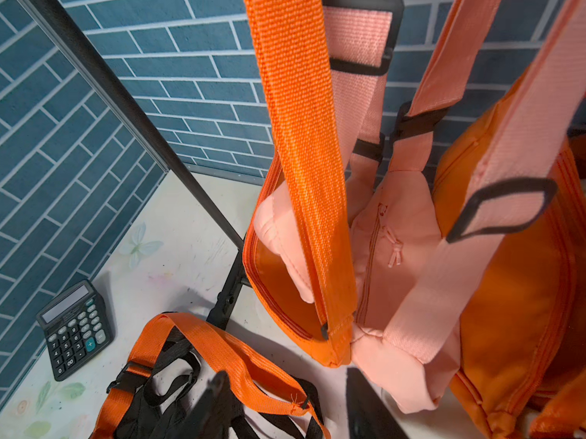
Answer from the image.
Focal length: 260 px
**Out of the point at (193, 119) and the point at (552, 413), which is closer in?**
the point at (552, 413)

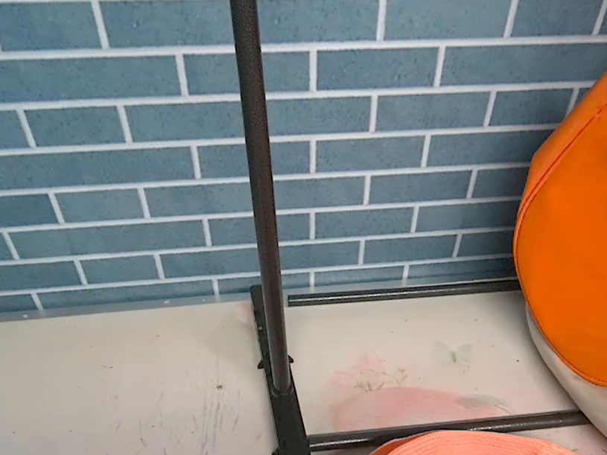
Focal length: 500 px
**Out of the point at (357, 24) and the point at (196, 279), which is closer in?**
the point at (357, 24)

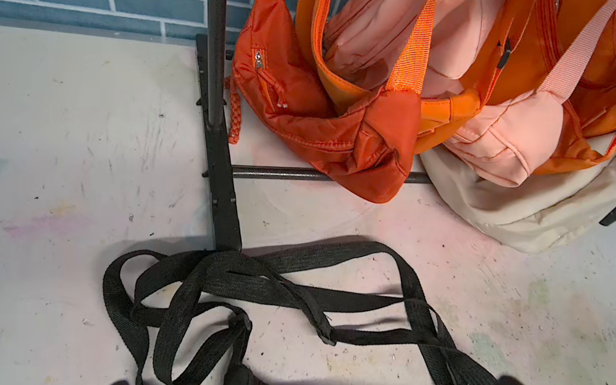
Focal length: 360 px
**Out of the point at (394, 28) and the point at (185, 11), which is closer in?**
the point at (394, 28)

